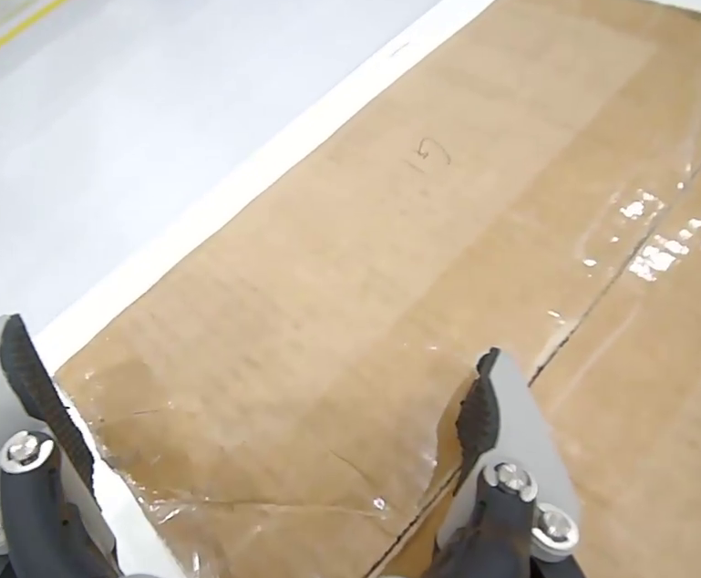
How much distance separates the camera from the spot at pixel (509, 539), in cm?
7.3 centimeters.
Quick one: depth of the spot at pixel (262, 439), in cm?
12.1 centimeters.
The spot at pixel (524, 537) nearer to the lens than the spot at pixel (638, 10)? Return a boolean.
True
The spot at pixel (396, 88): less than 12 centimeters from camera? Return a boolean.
False
